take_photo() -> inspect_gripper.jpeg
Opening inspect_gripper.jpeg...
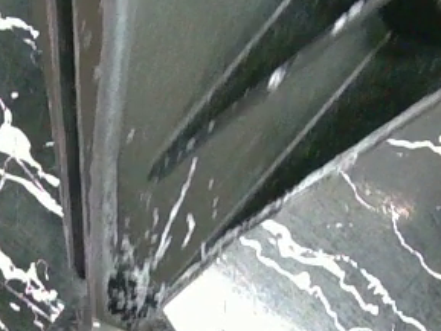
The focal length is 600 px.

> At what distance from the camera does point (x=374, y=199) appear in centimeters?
approximately 31.1 cm
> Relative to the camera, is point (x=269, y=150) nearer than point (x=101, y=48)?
nope
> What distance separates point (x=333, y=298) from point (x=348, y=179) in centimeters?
approximately 6.0 cm
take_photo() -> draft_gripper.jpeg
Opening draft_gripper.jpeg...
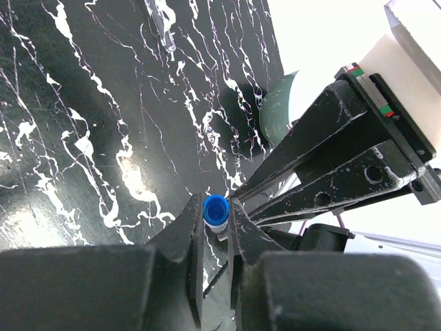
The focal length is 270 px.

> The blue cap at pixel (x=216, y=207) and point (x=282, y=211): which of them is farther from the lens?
point (x=282, y=211)
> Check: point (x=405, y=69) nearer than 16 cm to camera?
yep
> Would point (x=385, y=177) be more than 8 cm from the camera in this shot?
yep
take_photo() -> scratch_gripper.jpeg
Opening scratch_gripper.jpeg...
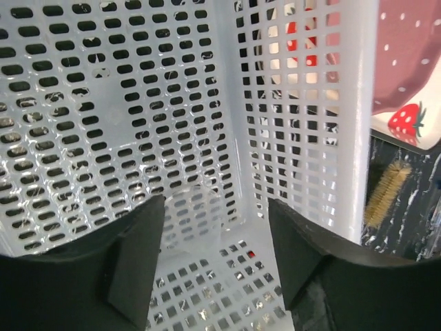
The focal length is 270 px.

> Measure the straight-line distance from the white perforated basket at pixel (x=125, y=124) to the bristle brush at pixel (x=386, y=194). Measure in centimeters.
approximately 33.9 cm
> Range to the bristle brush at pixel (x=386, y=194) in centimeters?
approximately 35.6 cm
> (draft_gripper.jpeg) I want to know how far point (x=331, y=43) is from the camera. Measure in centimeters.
approximately 53.3 cm
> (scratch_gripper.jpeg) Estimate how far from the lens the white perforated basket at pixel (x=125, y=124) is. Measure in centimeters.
approximately 19.4 cm
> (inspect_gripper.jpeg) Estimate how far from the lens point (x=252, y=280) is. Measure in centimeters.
approximately 28.9 cm
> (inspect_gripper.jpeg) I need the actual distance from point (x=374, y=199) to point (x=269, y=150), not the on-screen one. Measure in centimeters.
approximately 21.5 cm
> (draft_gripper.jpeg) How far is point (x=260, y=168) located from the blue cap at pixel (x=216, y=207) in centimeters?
approximately 5.4 cm
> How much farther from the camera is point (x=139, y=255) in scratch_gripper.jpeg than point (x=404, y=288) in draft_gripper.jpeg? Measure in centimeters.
6.9 cm
